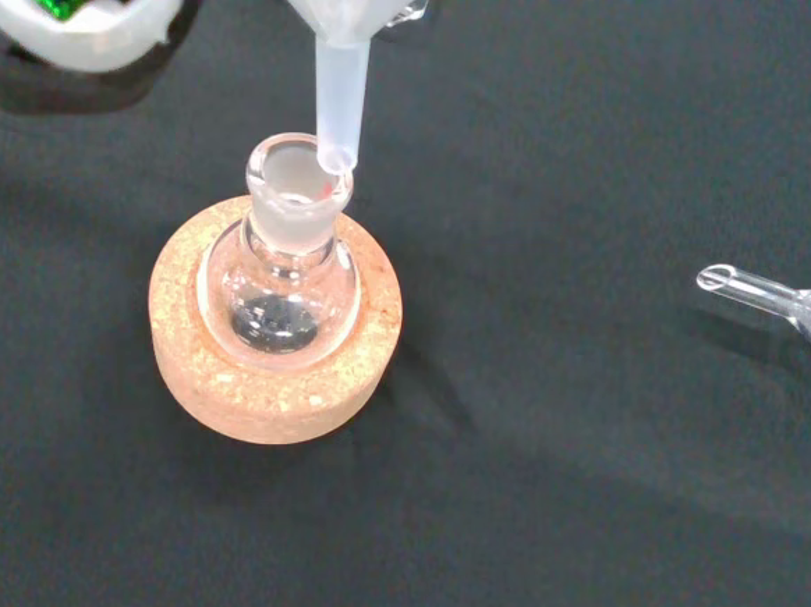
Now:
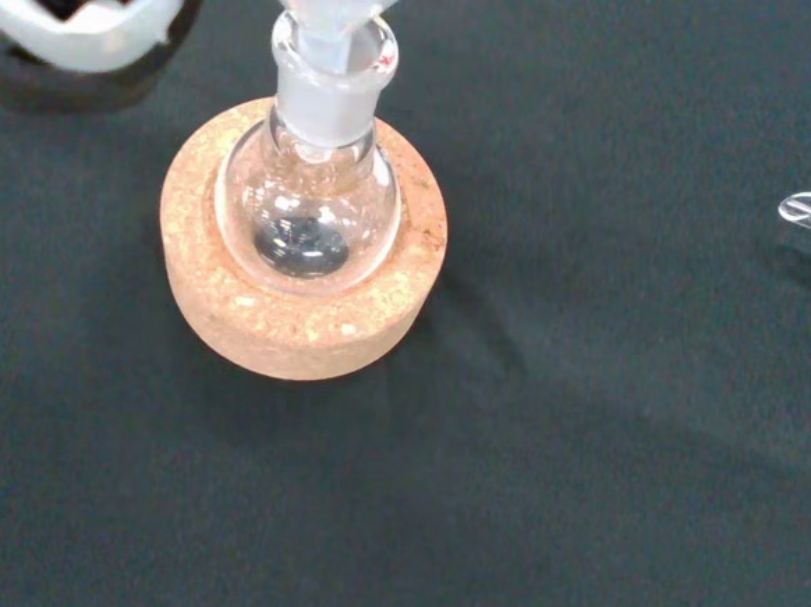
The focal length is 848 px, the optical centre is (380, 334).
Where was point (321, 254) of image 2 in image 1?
[290, 334]
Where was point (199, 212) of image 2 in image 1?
[183, 299]
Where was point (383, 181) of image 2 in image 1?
[345, 267]
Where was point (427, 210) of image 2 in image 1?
[384, 292]
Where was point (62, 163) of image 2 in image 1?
[58, 255]
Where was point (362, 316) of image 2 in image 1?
[328, 388]
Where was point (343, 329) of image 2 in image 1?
[311, 400]
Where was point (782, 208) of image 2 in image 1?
[699, 278]
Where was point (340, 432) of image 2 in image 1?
[311, 490]
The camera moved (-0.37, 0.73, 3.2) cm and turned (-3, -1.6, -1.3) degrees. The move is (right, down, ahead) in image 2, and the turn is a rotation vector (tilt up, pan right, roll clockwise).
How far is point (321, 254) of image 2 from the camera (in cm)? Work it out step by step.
In image 1: (290, 334)
Lens distortion: small
Without the rotation = (290, 334) rotated by (3, 1.6, 1.3) degrees = (314, 288)
Disparity in y = 288 - 254 = 34 px
Pixels from centre = 288 - 334 = -46 px
Depth = (focal length × move down - pixels from centre × move ahead) / disparity = (848 × 0.73 - (-46) × 3.2) / 34 = (619.04 - (-147.2)) / 34 = 766.24 / 34 = 22.5 cm
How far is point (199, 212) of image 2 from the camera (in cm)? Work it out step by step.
In image 1: (183, 299)
Lens distortion: small
Without the rotation = (183, 299) rotated by (3, 1.6, 1.3) degrees = (208, 251)
Disparity in y = 251 - 212 = 39 px
Pixels from centre = 251 - 334 = -83 px
Depth = (focal length × move down - pixels from centre × move ahead) / disparity = (848 × 0.73 - (-83) × 3.2) / 39 = (619.04 - (-265.6)) / 39 = 884.64 / 39 = 22.7 cm
